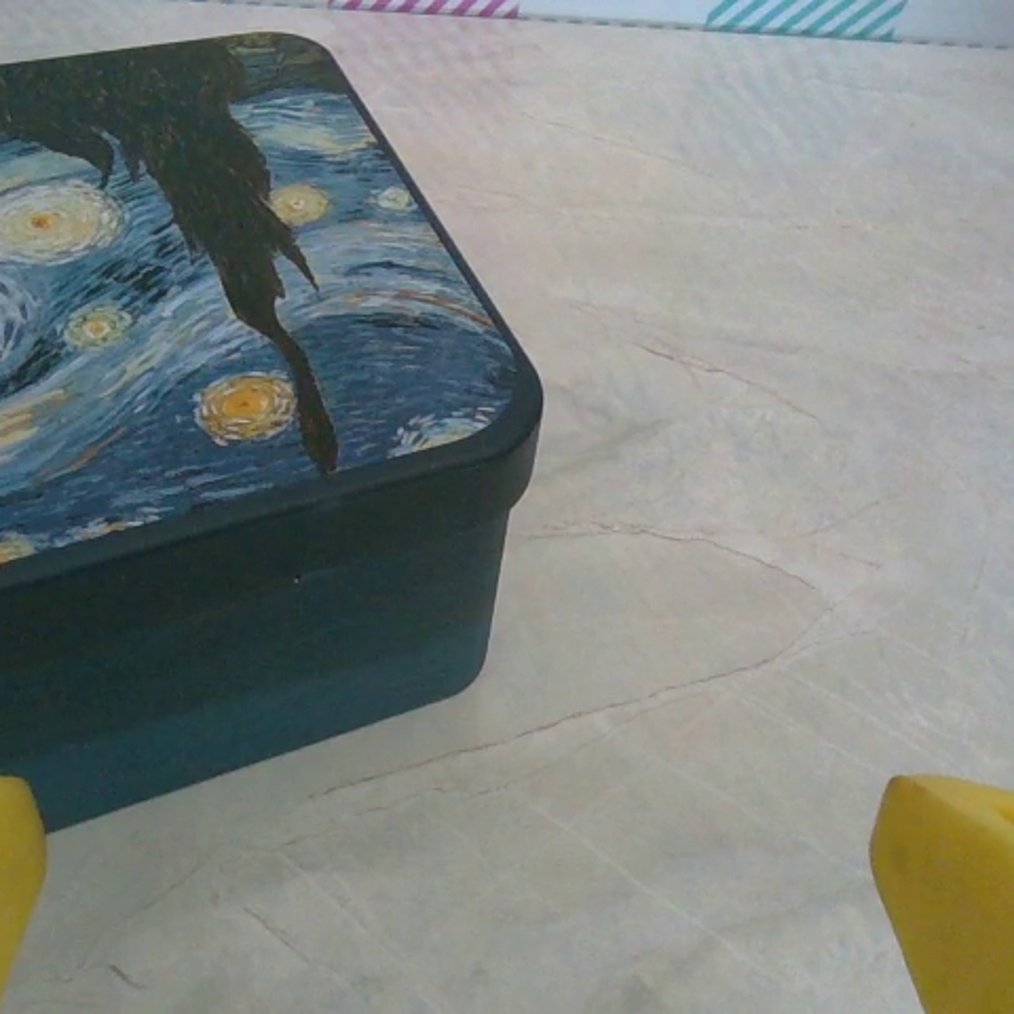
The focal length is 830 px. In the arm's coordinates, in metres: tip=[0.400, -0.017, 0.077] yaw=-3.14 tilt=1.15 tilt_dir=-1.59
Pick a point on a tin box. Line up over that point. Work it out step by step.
Tin box: at (104, 402)
Spot straight below the gripper: (435, 948)
Offset right in the picture ≈ -0.047 m
Offset up in the picture ≈ 0.047 m
Picture right, in the arm's axes = (cos(yaw), sin(yaw)) = (cos(-3.14), sin(-3.14)) = (-1.000, -0.002)
Picture up, in the arm's axes = (-sin(yaw), cos(yaw)) = (0.002, -1.000)
Move = offset right × picture right + offset up × picture up = -0.047 × (-1.000, -0.002) + 0.047 × (0.002, -1.000) = (0.047, -0.047) m
Goal = tip + move = (0.400, -0.017) + (0.047, -0.047) = (0.447, -0.064) m
Length of the move = √(0.047² + (-0.047)²) = 0.066 m
Lined up already (within 0.02 m)? 0.066 ≥ 0.02, so no
